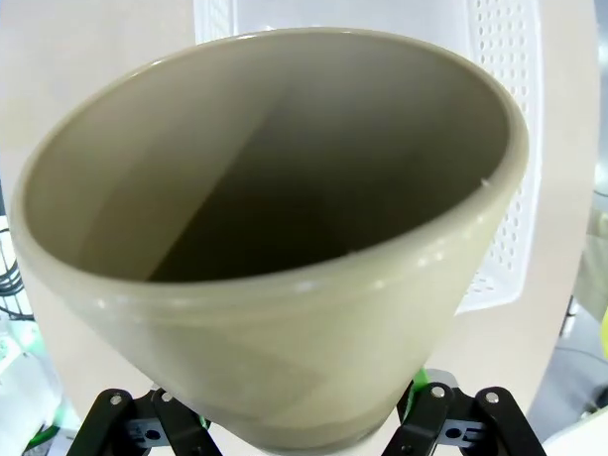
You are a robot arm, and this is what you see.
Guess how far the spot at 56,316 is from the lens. About 28.6 cm.
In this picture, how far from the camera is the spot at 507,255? About 24.3 cm.
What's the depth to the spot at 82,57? About 22.2 cm.
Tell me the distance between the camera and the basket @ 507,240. About 24.4 cm.
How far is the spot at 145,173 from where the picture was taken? About 10.1 cm.
